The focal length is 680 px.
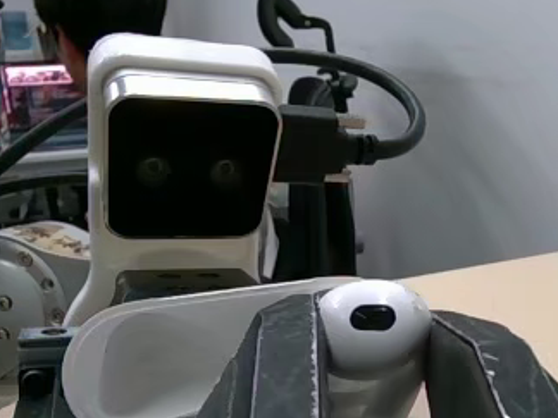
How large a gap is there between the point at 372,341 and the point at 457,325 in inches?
0.44

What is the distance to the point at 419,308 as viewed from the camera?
3.62 inches

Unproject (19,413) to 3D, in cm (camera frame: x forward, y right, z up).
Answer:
(14.0, -5.3, -4.2)

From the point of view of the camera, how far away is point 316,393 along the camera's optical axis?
0.067 metres

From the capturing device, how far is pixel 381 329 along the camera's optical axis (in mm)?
90

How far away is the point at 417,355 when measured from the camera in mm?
89

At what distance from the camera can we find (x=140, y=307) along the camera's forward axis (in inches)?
4.73

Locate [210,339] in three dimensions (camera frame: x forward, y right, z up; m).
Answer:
(0.120, -0.012, -0.023)

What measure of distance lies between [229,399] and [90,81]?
111 mm

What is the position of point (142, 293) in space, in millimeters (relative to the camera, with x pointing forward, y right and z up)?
(169, -34, -21)

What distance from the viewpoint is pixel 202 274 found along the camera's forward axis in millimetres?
177

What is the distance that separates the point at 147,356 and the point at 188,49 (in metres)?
0.078

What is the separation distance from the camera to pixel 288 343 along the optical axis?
0.076 meters

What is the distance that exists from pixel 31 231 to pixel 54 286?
0.092ft

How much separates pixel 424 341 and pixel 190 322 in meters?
0.047

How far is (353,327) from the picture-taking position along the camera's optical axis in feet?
0.291

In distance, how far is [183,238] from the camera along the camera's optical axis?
0.167m
